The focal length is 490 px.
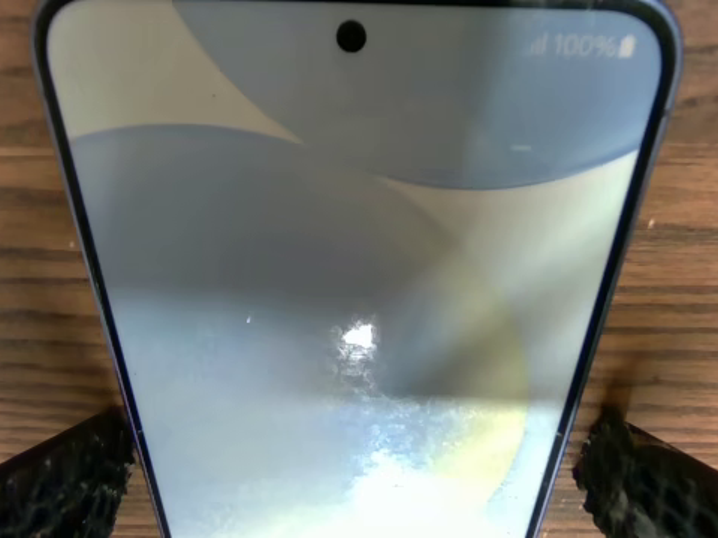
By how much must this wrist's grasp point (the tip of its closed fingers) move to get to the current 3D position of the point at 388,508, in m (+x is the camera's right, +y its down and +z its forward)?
(0.006, 0.016, 0.005)

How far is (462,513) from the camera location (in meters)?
0.10

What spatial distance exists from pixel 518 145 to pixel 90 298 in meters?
0.07

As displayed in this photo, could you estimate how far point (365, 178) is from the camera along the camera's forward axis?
67mm

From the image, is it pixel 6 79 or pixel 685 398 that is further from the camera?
pixel 685 398

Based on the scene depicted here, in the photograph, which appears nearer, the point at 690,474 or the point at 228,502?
the point at 690,474

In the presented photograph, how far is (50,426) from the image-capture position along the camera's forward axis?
96mm

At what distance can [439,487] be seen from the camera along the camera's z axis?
0.318 ft

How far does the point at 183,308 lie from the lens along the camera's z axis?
0.08 meters

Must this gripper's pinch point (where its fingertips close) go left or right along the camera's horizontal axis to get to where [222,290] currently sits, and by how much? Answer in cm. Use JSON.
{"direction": "left", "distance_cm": 2.2}

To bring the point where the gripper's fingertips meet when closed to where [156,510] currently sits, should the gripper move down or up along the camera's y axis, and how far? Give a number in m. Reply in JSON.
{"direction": "down", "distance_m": 0.018}

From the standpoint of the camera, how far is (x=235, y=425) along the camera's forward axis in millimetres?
90

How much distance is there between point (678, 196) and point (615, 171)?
0.49 inches

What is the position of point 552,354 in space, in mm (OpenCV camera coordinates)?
(33, 15, 82)

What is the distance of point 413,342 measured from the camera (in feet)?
0.26

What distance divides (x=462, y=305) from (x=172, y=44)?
5.5cm

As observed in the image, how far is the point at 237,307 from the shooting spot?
0.255ft

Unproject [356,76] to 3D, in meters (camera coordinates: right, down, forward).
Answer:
(0.000, -0.024, 0.061)

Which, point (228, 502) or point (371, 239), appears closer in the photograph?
point (371, 239)

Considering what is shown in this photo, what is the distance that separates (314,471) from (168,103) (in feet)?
0.23

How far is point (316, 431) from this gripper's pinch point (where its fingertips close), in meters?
0.01

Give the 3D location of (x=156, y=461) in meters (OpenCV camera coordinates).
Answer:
(-0.040, 0.038, 0.096)

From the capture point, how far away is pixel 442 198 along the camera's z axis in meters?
0.07

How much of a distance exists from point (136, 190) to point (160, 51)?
19mm
